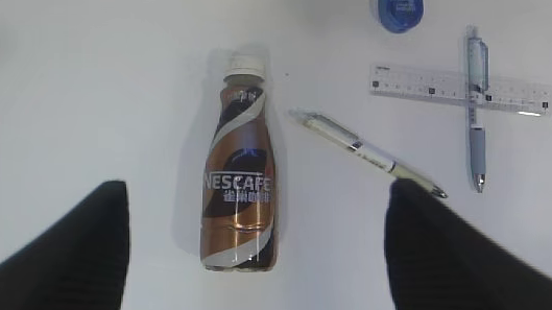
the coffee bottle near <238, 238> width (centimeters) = 5.1
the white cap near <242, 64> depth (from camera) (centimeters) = 41.1
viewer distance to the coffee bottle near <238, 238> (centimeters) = 36.2
